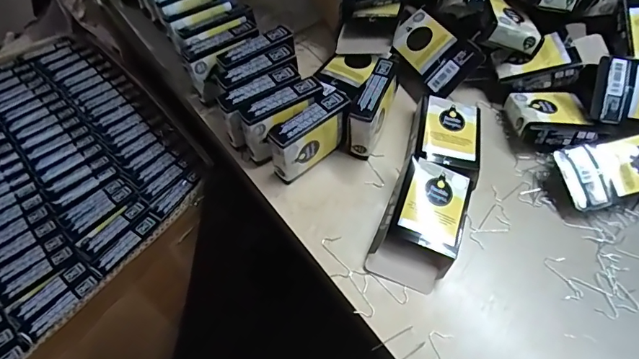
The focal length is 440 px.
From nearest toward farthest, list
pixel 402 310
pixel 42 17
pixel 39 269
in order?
1. pixel 402 310
2. pixel 39 269
3. pixel 42 17

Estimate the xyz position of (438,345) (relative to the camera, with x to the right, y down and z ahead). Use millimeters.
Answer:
(84, 118, 313)

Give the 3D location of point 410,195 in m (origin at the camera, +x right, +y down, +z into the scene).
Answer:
(0.071, 0.013, 0.346)

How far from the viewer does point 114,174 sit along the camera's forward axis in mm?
461

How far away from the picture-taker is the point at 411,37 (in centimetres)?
44.0

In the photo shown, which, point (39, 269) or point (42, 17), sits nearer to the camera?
point (39, 269)

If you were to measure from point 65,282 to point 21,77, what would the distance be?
0.31m

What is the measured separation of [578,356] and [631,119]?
8.45 inches

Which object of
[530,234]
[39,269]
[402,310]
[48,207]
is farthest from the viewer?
[48,207]

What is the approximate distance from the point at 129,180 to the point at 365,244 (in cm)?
25.4

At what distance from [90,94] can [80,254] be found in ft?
0.73

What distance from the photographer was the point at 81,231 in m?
0.41

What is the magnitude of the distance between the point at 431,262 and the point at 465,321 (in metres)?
0.05

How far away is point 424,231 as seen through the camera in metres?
0.34

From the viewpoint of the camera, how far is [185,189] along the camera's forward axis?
0.44 metres

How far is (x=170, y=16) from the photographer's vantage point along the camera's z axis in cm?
41.7

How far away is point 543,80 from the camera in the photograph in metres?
0.41

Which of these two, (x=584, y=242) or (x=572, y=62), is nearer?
(x=584, y=242)

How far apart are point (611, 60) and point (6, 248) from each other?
1.870 feet

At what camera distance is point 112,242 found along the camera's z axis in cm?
41.3

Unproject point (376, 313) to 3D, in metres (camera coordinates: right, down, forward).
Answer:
(0.042, 0.099, 0.326)

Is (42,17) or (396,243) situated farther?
(42,17)

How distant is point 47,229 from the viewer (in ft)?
1.41
